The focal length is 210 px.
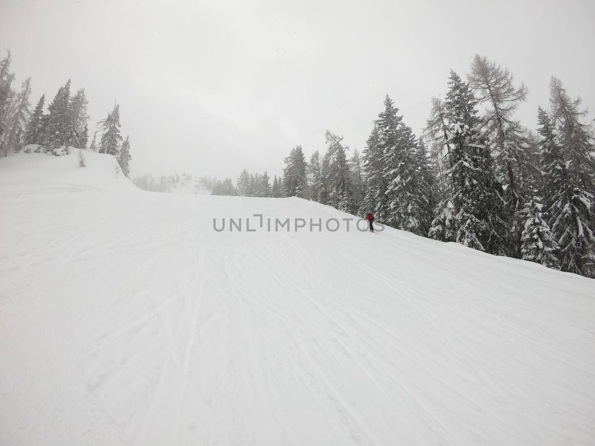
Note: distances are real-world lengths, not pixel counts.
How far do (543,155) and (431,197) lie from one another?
835 cm

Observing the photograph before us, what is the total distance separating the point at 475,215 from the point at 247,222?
15.2 meters

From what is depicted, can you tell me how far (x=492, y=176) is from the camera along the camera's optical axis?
14.0m

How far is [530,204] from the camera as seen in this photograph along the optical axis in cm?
1362

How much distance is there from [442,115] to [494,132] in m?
3.68

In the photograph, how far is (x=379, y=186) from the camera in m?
22.9

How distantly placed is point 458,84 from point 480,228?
10158mm

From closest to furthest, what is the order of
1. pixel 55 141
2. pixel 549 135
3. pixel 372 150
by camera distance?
pixel 549 135
pixel 372 150
pixel 55 141

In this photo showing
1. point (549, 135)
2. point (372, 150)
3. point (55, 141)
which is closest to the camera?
point (549, 135)

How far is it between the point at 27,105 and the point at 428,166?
57.0 m

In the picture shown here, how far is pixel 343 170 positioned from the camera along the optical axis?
1117 inches

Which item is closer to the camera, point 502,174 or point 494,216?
point 494,216

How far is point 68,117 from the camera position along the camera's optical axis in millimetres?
33062

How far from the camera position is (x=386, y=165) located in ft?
67.2

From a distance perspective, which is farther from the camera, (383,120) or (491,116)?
(383,120)

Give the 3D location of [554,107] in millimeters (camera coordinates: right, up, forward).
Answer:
(20204, 9072, 16891)

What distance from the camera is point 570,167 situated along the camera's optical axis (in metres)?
16.0

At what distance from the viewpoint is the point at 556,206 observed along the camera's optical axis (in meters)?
15.6

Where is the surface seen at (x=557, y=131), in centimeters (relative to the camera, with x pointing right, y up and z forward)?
(2083, 731, 1722)

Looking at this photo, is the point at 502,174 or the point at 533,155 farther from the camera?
the point at 502,174

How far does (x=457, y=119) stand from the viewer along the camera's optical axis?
1473 cm

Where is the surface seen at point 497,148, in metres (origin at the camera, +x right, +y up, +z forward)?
(13.52, 5.04, 14.54)

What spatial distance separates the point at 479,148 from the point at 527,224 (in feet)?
18.5
